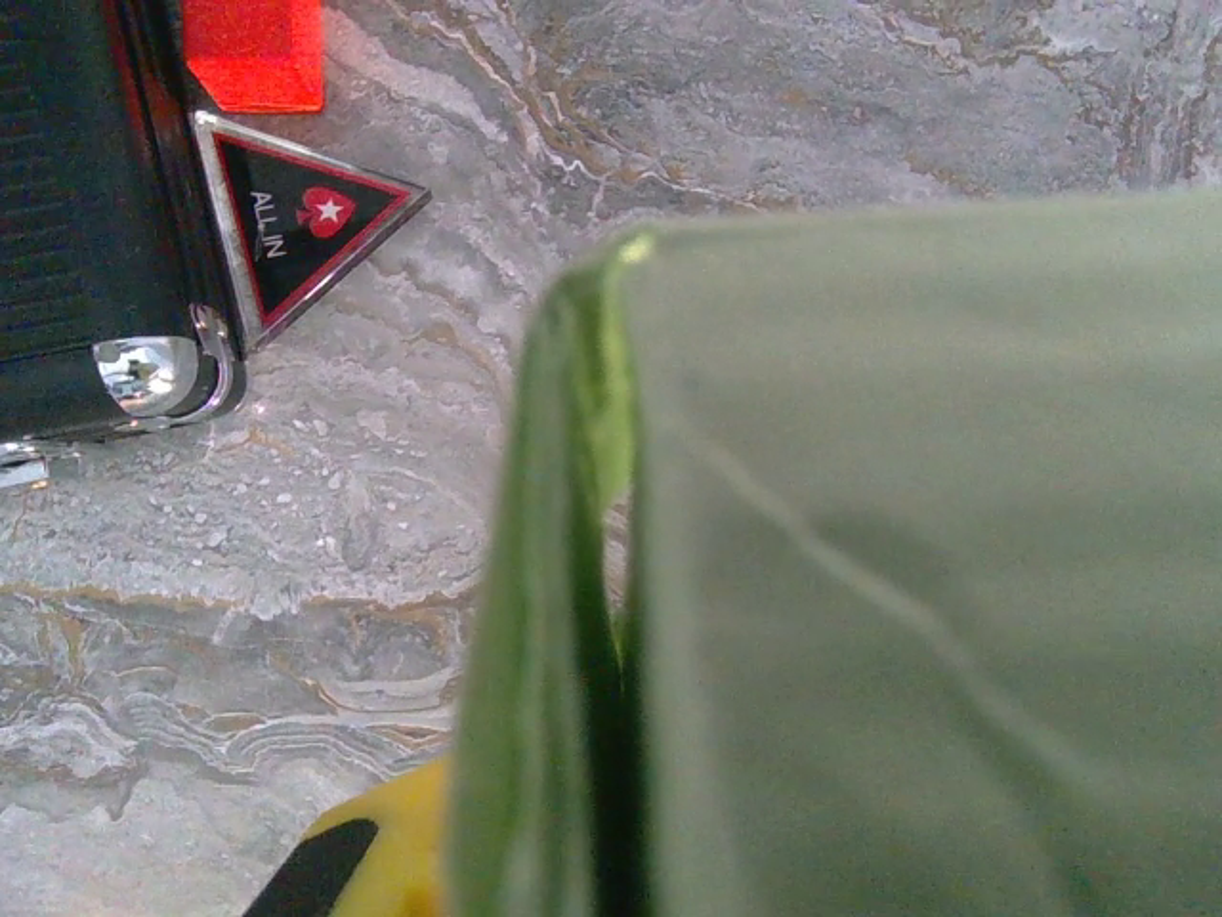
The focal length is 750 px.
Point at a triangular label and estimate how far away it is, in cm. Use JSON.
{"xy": [302, 214], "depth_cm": 22.0}
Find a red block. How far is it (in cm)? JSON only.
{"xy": [252, 48], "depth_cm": 19.6}
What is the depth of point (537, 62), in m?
0.237
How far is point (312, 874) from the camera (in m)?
0.056
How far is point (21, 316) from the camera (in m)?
0.155
